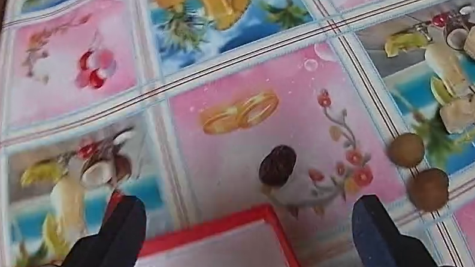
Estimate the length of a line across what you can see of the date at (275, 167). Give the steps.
Real size ≈ 2.8 cm
Endpoints: (265, 185), (290, 146)
Size in pixels = √((290 - 265)² + (185 - 146)²) = 46 px
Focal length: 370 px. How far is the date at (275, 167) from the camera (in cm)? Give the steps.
Distance from the camera = focal length × real size / size in pixels = 370 × 2.8 / 46 = 22.5 cm
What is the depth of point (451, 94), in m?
0.231
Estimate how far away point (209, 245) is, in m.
0.205
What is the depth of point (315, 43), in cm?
26.7
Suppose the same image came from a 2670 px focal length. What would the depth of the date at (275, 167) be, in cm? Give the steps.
Distance from the camera = focal length × real size / size in pixels = 2670 × 2.8 / 46 = 162.5 cm
